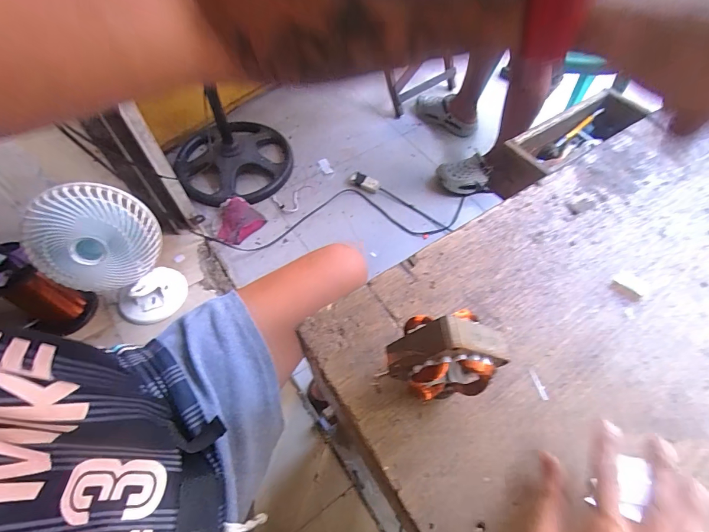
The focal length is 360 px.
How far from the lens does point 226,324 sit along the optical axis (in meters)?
0.485

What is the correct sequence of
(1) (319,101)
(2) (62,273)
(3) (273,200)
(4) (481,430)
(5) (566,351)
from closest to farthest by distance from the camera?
(4) (481,430), (5) (566,351), (2) (62,273), (3) (273,200), (1) (319,101)

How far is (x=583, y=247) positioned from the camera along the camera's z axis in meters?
0.422

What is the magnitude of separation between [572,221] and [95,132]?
2.980ft

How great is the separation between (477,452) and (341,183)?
1175 mm

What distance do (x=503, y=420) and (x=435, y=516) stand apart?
9.9cm

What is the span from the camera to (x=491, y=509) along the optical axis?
0.957 feet

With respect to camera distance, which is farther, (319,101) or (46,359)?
(319,101)

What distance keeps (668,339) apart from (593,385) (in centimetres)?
10.4

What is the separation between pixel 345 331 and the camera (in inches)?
14.61

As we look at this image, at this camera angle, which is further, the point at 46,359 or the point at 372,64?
the point at 46,359

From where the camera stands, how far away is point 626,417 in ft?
1.072

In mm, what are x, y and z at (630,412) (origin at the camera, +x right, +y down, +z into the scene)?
(256, 136, 329)

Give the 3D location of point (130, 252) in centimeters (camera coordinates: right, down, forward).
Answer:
(-44.4, -2.7, 74.2)

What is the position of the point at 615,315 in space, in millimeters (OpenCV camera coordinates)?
(278, 53, 379)

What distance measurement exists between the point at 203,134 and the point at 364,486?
1.320 metres

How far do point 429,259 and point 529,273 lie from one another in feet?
0.369

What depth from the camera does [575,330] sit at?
0.369m

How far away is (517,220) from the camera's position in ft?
1.449

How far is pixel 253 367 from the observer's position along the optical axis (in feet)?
1.587

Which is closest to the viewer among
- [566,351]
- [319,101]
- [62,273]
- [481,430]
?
[481,430]

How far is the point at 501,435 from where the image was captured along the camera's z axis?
1.052 feet

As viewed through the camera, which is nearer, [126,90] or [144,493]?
[126,90]
